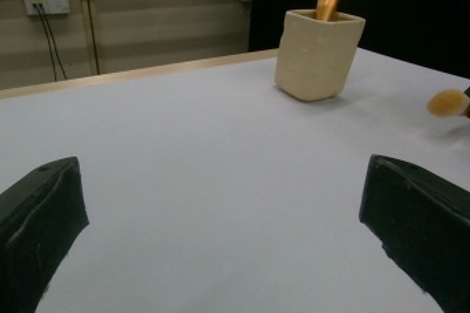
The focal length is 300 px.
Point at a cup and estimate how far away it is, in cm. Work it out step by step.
Position in the image: (316, 54)
Edge pixels: (307, 100), (324, 22)
Span in pixels = sqrt((324 - 307)**2 + (100 - 22)**2) = 80 px
Real span ~ 10.1 cm
Depth = focal length * real span / span in pixels = 300 * 10.1 / 80 = 37.9 cm
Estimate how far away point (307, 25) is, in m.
0.38
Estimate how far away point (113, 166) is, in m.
0.29
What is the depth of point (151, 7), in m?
1.50
